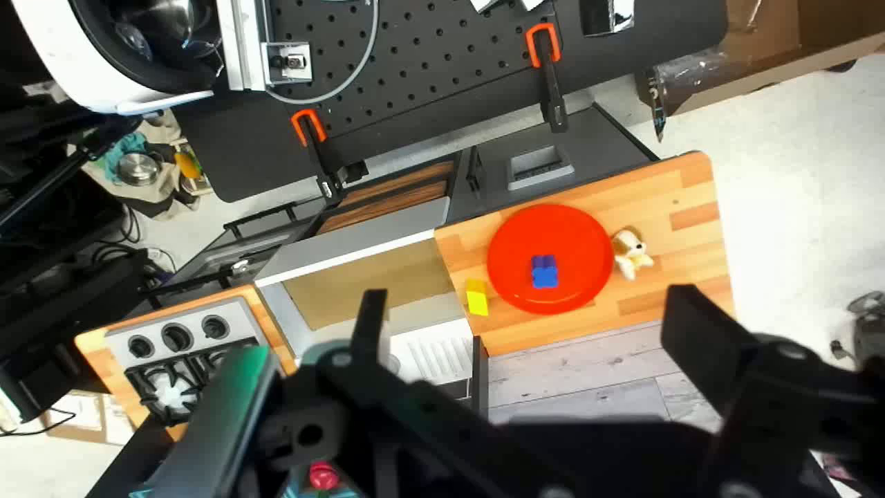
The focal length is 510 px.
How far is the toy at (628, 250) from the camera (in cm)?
79.5
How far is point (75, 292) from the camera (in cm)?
139.0
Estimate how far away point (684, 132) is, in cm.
118.1
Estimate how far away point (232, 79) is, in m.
0.544
